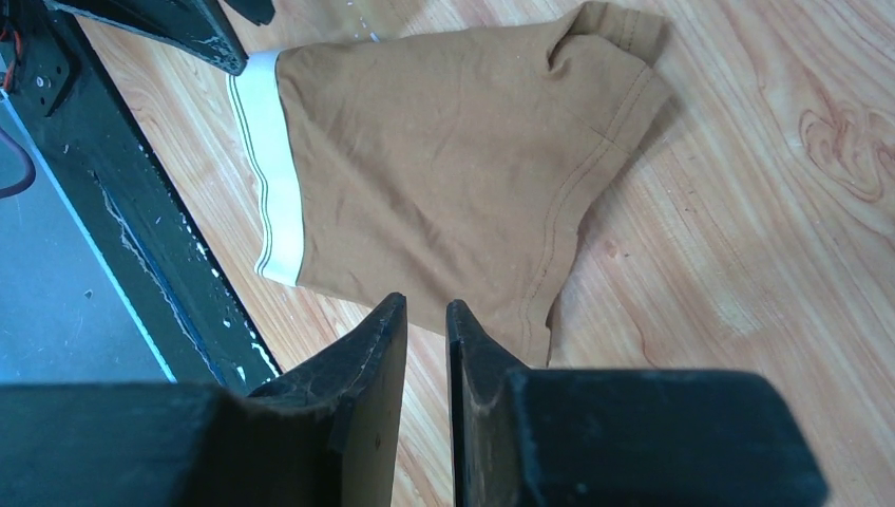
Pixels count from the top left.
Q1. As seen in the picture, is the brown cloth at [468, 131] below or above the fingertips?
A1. above

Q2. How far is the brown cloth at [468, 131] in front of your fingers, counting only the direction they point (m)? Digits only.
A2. 0.129

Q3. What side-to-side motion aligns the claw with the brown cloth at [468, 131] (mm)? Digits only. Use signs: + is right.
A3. 19

